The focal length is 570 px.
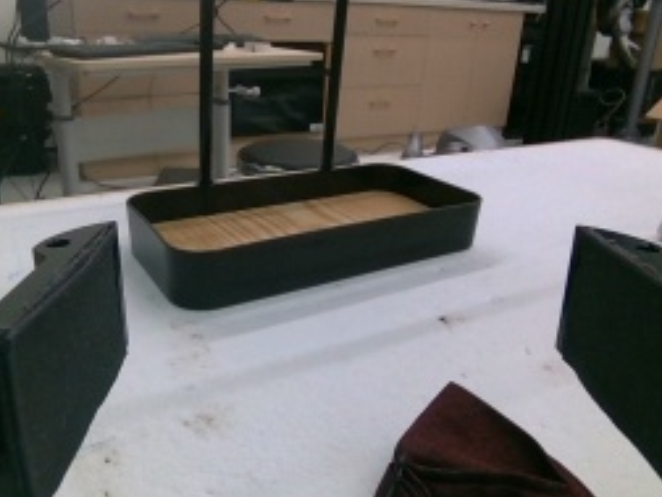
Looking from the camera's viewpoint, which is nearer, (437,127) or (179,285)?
(179,285)

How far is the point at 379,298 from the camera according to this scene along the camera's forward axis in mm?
296

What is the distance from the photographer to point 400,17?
2879mm

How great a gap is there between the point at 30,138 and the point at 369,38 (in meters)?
1.680

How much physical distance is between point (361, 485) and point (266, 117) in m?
2.726

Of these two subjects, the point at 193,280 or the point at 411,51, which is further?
the point at 411,51

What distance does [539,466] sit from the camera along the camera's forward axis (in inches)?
6.58

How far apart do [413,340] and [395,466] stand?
108 millimetres

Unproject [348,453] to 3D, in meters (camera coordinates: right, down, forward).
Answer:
(0.005, 0.068, 0.193)

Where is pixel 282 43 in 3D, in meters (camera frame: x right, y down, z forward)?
(-0.219, -0.913, 2.500)

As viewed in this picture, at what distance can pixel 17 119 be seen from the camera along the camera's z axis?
95.38 inches

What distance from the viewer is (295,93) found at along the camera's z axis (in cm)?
283.8

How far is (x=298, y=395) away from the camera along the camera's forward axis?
219 mm

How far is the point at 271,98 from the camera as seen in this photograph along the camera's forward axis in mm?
2766

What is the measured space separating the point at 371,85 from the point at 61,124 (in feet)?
5.543

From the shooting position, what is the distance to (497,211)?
437 mm

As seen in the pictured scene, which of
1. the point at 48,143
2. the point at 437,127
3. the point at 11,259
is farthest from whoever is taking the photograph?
the point at 437,127

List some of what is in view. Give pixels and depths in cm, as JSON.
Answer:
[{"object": "maroon fabric", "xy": [503, 477], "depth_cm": 15.6}]
